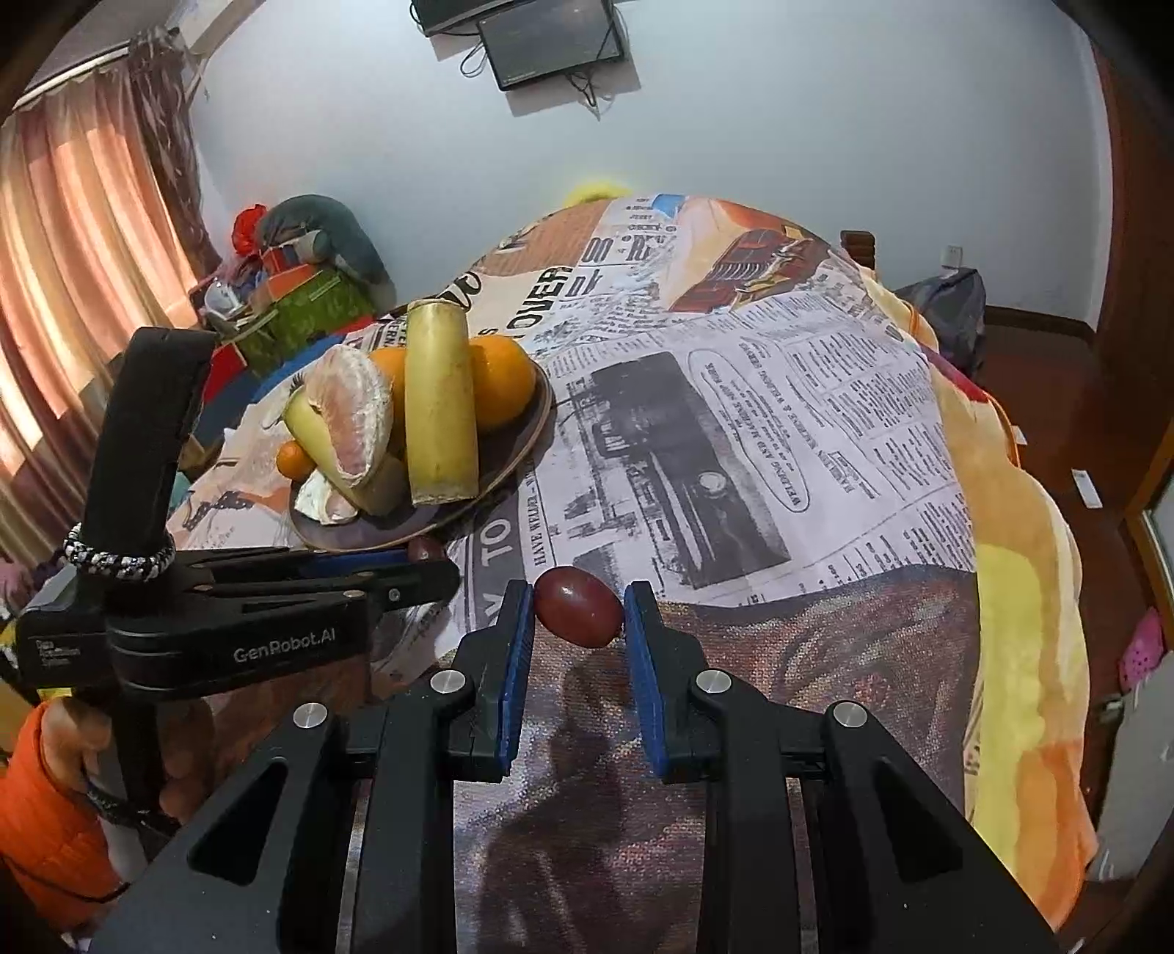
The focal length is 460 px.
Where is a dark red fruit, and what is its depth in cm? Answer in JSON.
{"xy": [577, 604], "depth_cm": 11.5}
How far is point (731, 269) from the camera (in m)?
0.405
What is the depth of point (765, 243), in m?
0.440
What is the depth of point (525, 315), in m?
0.480
